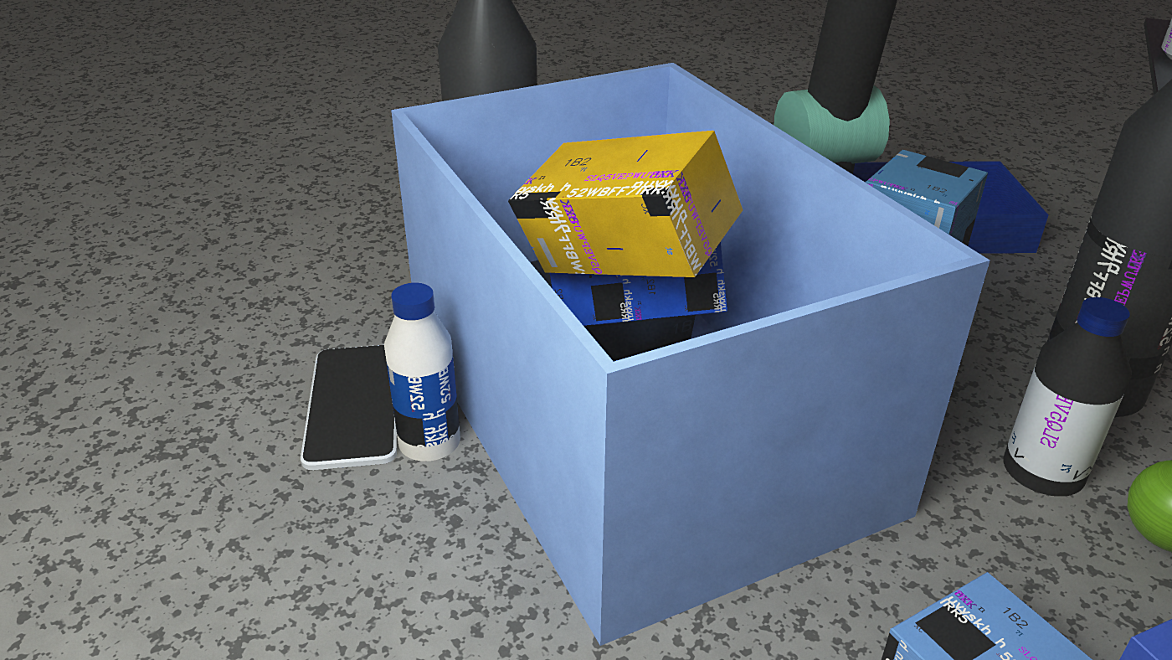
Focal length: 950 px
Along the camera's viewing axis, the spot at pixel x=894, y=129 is 1.284 metres out.
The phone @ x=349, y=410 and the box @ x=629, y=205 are 0.319 metres apart.
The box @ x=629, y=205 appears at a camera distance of 0.610 metres.
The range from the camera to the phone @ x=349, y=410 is 0.784 metres.
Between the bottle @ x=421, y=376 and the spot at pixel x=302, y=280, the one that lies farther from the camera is the spot at pixel x=302, y=280.
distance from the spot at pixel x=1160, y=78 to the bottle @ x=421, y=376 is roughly 0.717 metres
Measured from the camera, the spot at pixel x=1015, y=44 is 1.571 metres away.
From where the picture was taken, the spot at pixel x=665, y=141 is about 0.645 metres away.
